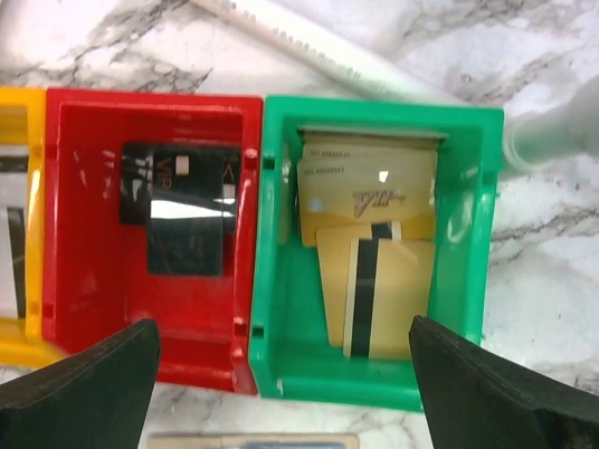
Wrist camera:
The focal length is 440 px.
Would the red tray at 98,285 be on the right or left hand side of a person looking over the camera's shoulder?
(A) left
(B) right

A

Should the camera swing left or right to bring the red tray at 98,285 toward the centre of the view?
(A) left
(B) right

A

Shifting the gripper to the camera's left: is that moving closer to the gold card at 391,270?
(A) yes
(B) no

B

